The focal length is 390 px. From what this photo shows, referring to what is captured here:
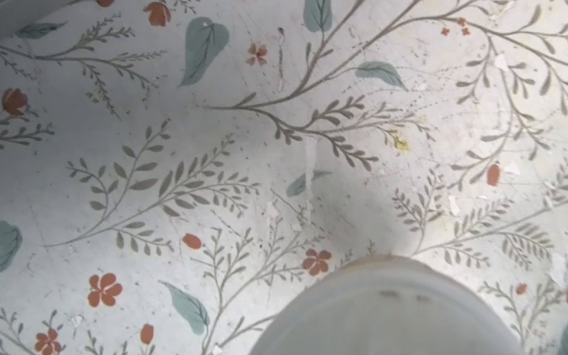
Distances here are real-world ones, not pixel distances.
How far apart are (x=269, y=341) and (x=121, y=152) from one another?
0.156m

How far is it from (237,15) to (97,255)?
0.130m

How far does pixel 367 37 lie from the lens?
0.190m

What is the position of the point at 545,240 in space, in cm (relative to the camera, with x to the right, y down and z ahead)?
(14.0, 3.3, 18.3)

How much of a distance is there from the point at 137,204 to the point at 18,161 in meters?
0.057

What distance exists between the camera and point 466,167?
0.614 ft

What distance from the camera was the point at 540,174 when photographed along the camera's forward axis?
18.1 centimetres

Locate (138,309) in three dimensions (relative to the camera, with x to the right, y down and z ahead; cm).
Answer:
(-6.8, 6.1, 22.2)

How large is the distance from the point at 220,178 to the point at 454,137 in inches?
4.77

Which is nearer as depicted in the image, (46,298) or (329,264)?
(329,264)

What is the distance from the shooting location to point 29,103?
8.70 inches

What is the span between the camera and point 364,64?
19.2 cm

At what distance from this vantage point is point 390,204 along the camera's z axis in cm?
19.6

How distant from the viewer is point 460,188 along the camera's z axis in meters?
0.189

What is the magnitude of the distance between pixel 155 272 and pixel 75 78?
0.096 m

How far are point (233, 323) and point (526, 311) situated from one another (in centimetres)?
15.6

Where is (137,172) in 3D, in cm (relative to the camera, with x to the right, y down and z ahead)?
(-6.7, -0.3, 21.6)

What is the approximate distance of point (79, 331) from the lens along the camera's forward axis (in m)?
0.227

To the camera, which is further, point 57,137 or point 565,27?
point 57,137

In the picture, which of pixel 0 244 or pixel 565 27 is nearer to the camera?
pixel 565 27

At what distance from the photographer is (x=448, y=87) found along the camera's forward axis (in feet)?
0.608
